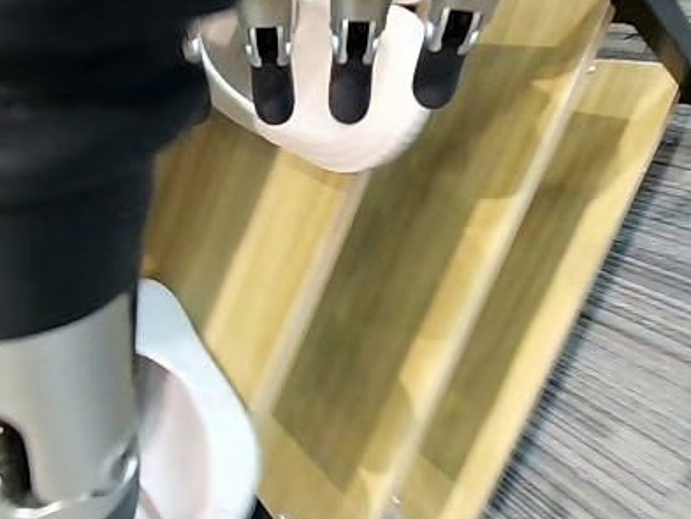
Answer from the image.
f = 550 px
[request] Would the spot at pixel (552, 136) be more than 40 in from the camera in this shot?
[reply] no
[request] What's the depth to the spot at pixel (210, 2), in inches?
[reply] 2.1
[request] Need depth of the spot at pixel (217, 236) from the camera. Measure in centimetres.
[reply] 40.3
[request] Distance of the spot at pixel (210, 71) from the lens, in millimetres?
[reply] 339
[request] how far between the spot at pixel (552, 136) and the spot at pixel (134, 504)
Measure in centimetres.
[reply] 42.9
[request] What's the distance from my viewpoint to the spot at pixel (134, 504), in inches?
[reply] 3.0
